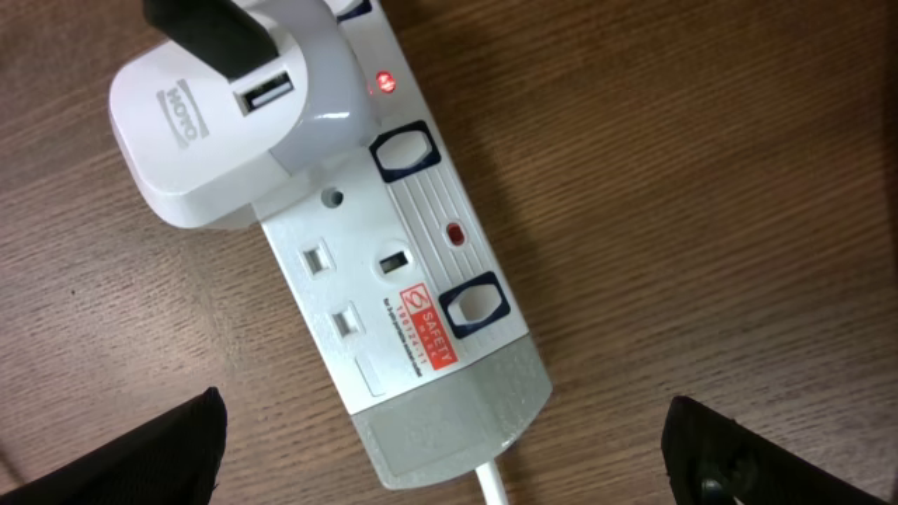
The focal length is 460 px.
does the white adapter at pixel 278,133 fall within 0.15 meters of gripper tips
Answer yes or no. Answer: yes
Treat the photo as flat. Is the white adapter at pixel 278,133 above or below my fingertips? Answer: above
